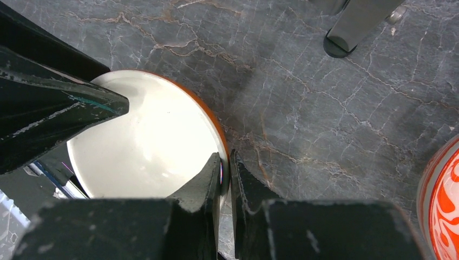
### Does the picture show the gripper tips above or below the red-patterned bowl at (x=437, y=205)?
above

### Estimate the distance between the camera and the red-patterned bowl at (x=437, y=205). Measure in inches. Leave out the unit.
4.6

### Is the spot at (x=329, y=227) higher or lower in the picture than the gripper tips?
lower

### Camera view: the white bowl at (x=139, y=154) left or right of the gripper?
left

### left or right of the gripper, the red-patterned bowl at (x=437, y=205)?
right

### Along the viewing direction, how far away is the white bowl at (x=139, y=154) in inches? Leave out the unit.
7.2

